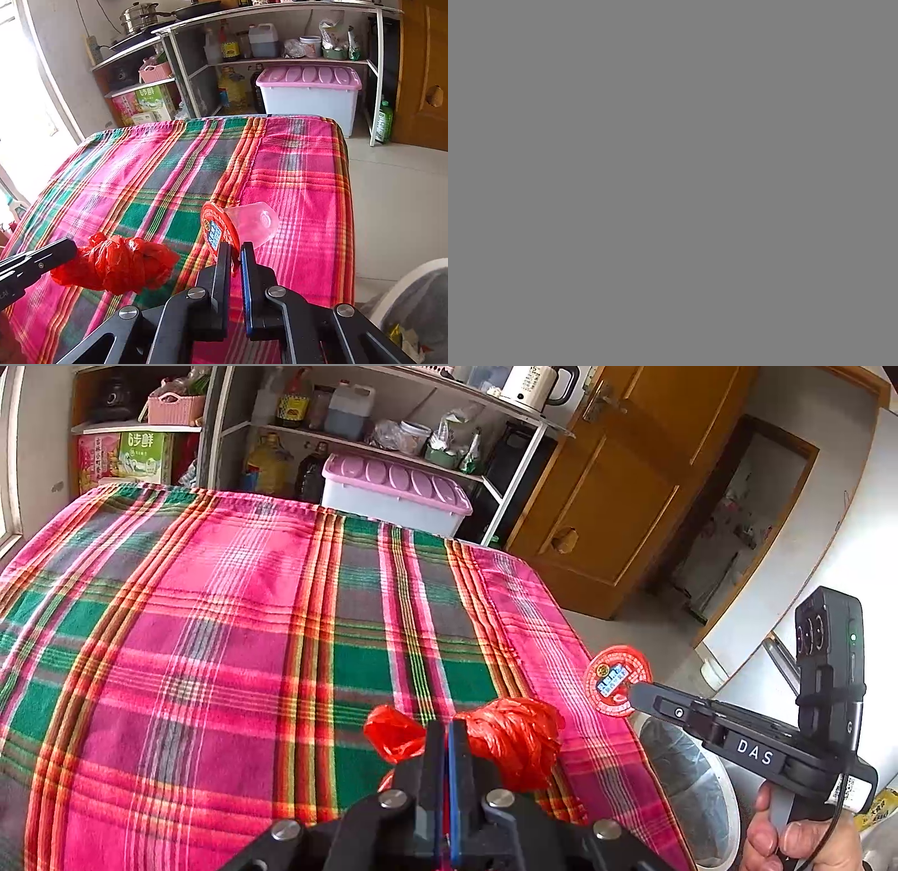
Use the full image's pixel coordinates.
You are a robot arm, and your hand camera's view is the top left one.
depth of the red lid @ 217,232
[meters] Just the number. 0.133
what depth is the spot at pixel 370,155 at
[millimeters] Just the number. 928
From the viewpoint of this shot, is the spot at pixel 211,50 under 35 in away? no
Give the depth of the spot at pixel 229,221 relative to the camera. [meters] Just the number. 0.122
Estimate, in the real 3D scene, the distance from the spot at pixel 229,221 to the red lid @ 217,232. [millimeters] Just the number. 15
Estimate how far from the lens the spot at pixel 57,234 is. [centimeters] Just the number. 26.6
